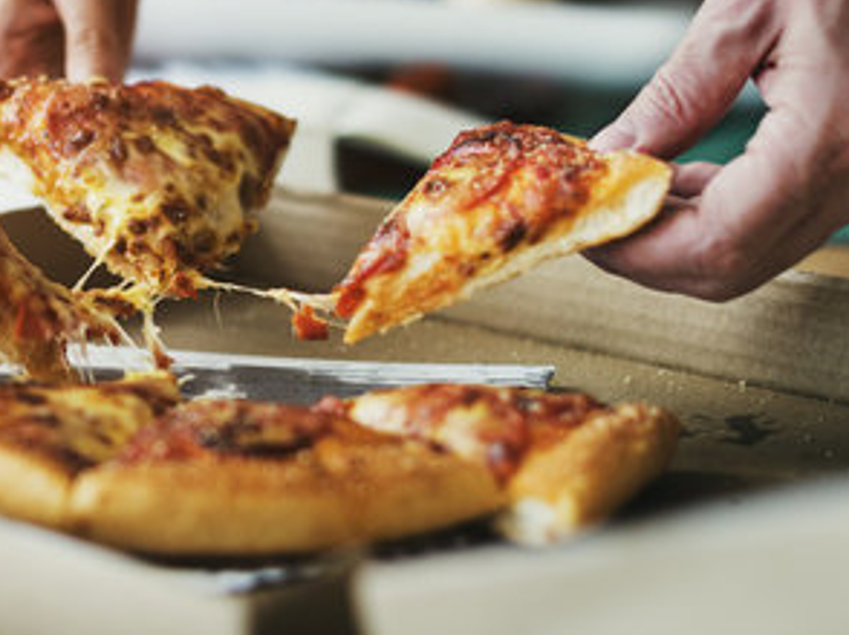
The distance from the camera to the slice of pepperoni pizza at (272, 486) comes out to 83 centimeters.
